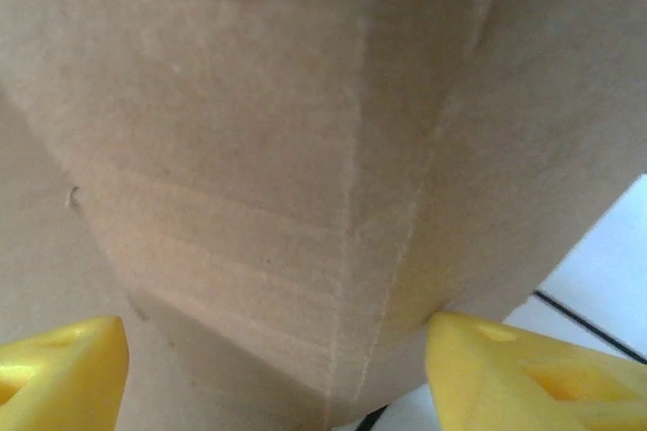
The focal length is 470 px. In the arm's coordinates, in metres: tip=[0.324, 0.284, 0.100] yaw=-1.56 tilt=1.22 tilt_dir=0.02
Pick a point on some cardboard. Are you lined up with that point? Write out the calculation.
Cardboard: at (315, 163)
Spot straight below the gripper: (275, 339)
Gap right in the picture ≈ 0.005 m
Gap up in the picture ≈ 0.000 m
Picture right, in the arm's axes = (cos(yaw), sin(yaw)) = (cos(-1.56), sin(-1.56)) = (0.011, -1.000)
Picture up, in the arm's axes = (-sin(yaw), cos(yaw)) = (1.000, 0.011)
Move = gap right * picture right + gap up * picture up = 0.005 * (0.011, -1.000) + 0.000 * (1.000, 0.011) = (0.000, -0.005) m
New position = tip + move = (0.324, 0.284) + (0.000, -0.005) = (0.324, 0.279) m
Length of the move = sqrt(0.000^2 + (-0.005)^2) = 0.005 m
Lined up (within 0.02 m)? 0.005 < 0.02, so yes
